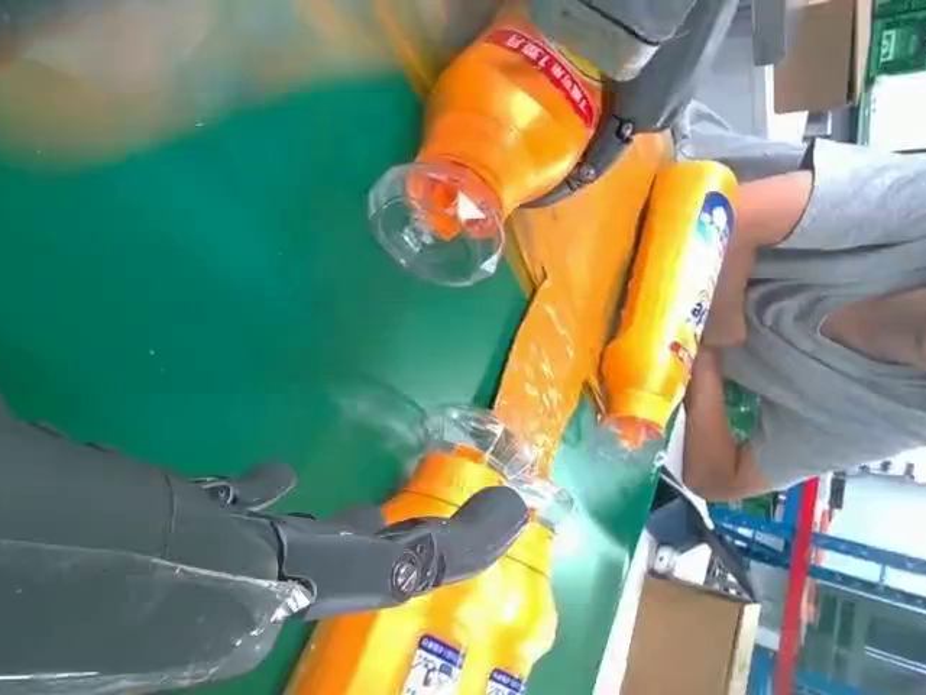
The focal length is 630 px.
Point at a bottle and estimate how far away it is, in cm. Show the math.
Position in the image: (690, 210)
Edges: (619, 458), (706, 162)
Size in pixels = √((706 - 619)² + (458 - 162)²) = 309 px
Physical size ≈ 28.5 cm
Depth = focal length · physical size / size in pixels = 630 · 28.5 / 309 = 58.1 cm
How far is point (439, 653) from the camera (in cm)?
28.6
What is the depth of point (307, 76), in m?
0.267
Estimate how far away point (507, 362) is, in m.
0.443
